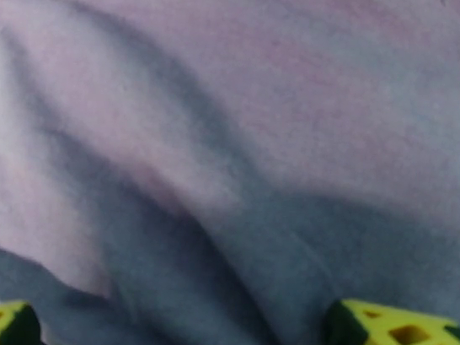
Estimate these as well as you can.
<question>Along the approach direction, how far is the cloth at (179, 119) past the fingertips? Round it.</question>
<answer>Roughly 2 inches.</answer>
